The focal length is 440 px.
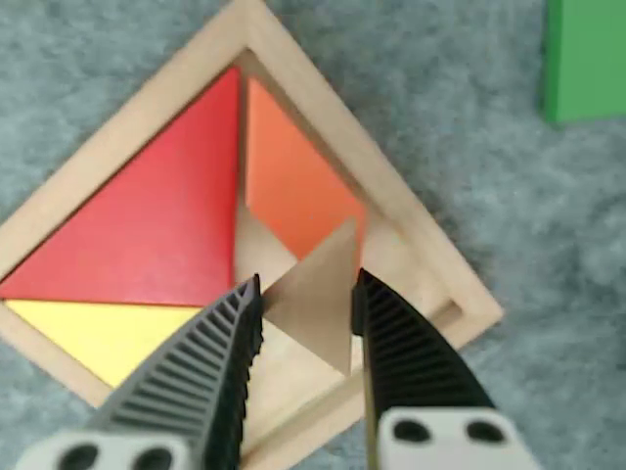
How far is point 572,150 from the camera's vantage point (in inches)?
5.06

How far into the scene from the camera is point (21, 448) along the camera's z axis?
155 mm

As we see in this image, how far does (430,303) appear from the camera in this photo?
139 mm

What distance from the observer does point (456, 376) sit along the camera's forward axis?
3.43 inches

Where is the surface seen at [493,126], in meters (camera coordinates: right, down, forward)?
(0.052, -0.031, 0.126)

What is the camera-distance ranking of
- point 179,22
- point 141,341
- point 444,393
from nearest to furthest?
1. point 444,393
2. point 179,22
3. point 141,341

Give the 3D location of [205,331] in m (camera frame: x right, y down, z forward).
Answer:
(-0.024, 0.022, 0.102)

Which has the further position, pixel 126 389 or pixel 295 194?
pixel 295 194

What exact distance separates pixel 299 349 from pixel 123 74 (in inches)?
3.73

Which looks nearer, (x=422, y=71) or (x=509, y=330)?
(x=422, y=71)

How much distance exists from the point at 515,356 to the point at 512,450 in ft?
0.30

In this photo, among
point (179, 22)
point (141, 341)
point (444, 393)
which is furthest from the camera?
point (141, 341)

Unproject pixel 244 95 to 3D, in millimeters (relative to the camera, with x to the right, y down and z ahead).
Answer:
(-17, -36, 113)

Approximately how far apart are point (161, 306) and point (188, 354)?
0.130 ft

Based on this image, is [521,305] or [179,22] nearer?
[179,22]

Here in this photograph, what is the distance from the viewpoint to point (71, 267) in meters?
0.12

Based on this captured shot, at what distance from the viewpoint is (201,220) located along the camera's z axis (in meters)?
0.12

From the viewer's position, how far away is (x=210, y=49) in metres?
0.11

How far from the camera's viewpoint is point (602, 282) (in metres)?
0.14

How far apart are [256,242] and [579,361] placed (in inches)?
4.64

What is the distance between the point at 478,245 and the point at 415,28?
6.6 cm

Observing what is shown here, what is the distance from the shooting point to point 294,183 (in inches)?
4.66
